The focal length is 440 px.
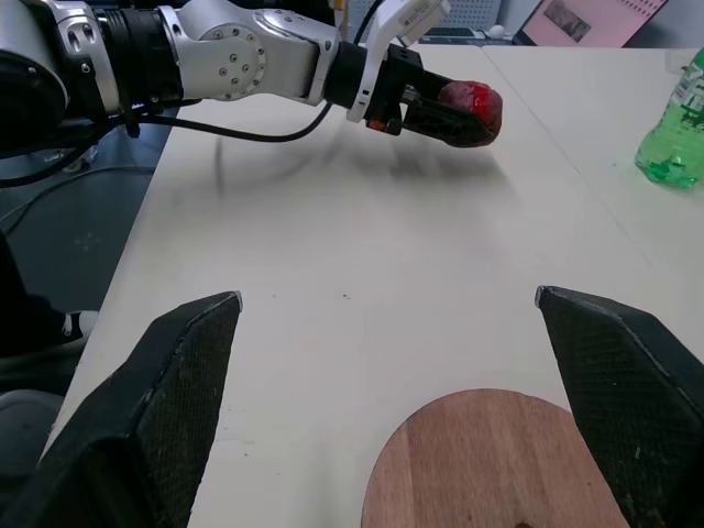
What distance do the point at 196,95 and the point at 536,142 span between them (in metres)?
0.310

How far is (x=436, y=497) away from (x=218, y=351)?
155 millimetres

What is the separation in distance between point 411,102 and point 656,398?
1.025 feet

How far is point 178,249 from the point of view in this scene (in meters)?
0.306

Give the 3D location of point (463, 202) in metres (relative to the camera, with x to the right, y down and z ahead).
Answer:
(0.094, -0.050, 0.354)

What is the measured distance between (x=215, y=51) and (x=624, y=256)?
0.327 metres

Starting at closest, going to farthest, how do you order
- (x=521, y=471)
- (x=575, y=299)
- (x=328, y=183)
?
1. (x=575, y=299)
2. (x=521, y=471)
3. (x=328, y=183)

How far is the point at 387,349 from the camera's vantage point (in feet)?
0.846

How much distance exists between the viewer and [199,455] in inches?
2.98

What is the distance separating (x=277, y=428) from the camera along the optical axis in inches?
8.78

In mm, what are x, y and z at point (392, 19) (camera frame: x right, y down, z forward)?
(31, -169, 300)

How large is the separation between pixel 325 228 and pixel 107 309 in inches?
6.09

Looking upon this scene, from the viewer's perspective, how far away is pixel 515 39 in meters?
1.009

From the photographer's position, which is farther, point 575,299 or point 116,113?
point 116,113

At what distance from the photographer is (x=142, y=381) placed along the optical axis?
6.2 centimetres

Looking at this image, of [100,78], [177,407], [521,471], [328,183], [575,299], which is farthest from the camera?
[328,183]

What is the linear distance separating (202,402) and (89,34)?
0.906ft

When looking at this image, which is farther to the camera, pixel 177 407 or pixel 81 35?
pixel 81 35

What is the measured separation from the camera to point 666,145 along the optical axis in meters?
0.391

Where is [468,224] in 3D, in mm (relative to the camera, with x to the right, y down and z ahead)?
(93, -30, 339)

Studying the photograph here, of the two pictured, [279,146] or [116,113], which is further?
[279,146]

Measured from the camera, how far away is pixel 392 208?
1.134 ft

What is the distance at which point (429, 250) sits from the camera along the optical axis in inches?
12.55
